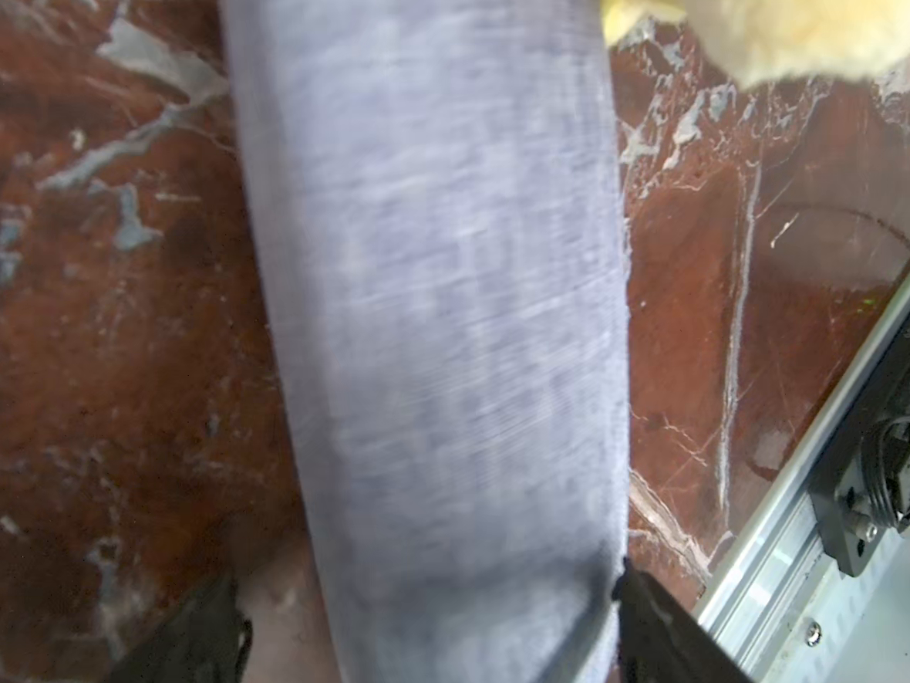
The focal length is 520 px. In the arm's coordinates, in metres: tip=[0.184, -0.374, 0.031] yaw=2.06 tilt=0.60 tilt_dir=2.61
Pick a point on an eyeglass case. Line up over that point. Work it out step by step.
Eyeglass case: pixel (429, 250)
Where the gripper would land: (424, 602)
Offset right in the picture ≈ -0.009 m
Offset up in the picture ≈ 0.062 m
Picture right, in the arm's axes = (cos(yaw), sin(yaw)) = (cos(2.06), sin(2.06)) = (-0.470, 0.883)
Picture up, in the arm's axes = (-sin(yaw), cos(yaw)) = (-0.883, -0.470)
Move = offset right × picture right + offset up × picture up = -0.009 × (-0.470, 0.883) + 0.062 × (-0.883, -0.470) = (-0.051, -0.037) m
New position = tip + move = (0.184, -0.374) + (-0.051, -0.037) = (0.133, -0.411) m
Distance to move = √((-0.051)² + (-0.037)²) = 0.063 m
Lined up before the move (within 0.02 m)? 0.063 ≥ 0.02, so no
